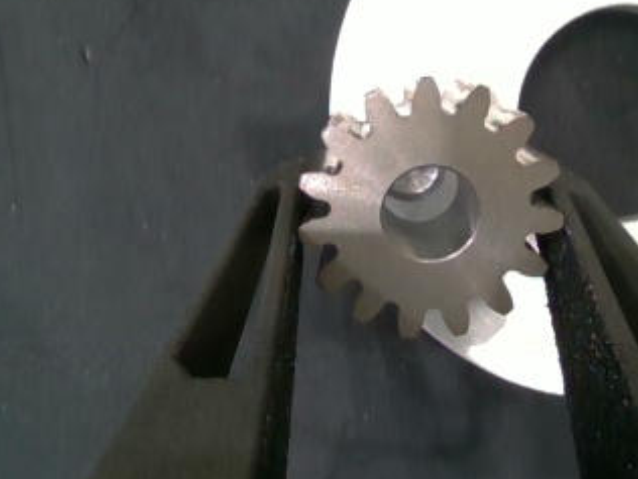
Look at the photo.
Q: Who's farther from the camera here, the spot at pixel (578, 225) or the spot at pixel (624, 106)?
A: the spot at pixel (624, 106)
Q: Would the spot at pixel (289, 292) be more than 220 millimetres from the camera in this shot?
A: no
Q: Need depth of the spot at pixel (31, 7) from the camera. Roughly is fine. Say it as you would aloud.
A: one hundred fifty-two millimetres
